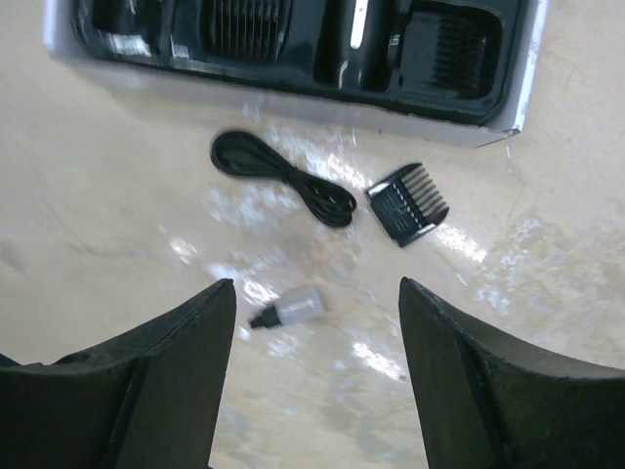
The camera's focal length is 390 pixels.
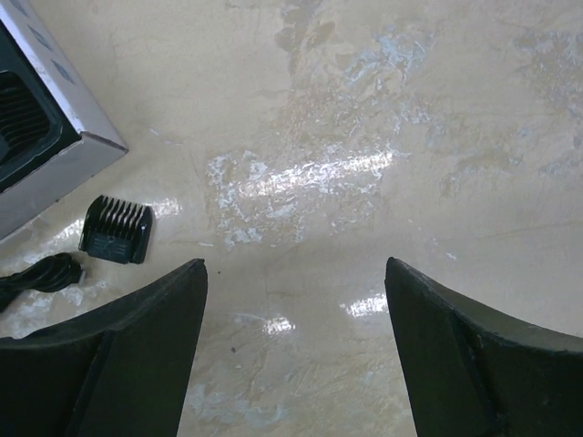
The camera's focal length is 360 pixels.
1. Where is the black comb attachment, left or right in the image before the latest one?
right
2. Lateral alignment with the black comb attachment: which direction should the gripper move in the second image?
left
